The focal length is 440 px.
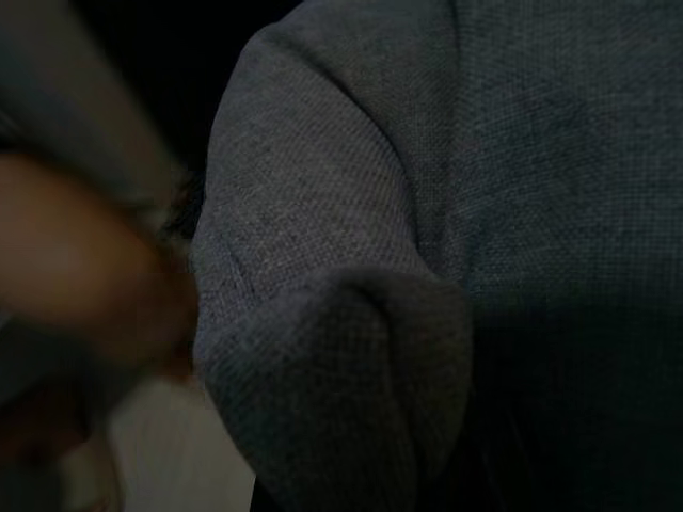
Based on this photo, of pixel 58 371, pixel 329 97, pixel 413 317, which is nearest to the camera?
pixel 413 317

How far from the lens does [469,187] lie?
8.4 cm

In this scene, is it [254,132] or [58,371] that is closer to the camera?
[254,132]

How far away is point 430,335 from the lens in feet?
0.205

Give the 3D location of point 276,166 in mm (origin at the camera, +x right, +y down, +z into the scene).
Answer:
(-13, -16, 81)

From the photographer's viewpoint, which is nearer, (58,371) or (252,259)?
(252,259)

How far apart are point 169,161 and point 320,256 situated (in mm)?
958

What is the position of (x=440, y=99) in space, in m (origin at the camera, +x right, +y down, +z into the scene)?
(0.018, -0.030, 0.084)

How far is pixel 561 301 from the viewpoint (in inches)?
2.93

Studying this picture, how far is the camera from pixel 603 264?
0.232 feet

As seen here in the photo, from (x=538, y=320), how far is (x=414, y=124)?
0.042 metres

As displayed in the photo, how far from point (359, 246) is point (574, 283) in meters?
0.038

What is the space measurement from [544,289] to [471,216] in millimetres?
19

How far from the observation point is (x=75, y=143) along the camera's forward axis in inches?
31.85

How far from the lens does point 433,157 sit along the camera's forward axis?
81 millimetres

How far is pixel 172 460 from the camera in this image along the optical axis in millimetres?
788

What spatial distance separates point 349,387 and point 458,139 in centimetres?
5.2

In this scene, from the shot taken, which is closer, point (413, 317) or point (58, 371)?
point (413, 317)

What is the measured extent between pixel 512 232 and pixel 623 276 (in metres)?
0.019

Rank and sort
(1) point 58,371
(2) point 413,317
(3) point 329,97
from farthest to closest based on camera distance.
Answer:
(1) point 58,371, (3) point 329,97, (2) point 413,317

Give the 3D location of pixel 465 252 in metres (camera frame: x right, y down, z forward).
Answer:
(0.023, -0.001, 0.083)

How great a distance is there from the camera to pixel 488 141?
82mm

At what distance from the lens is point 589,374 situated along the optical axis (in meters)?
0.076
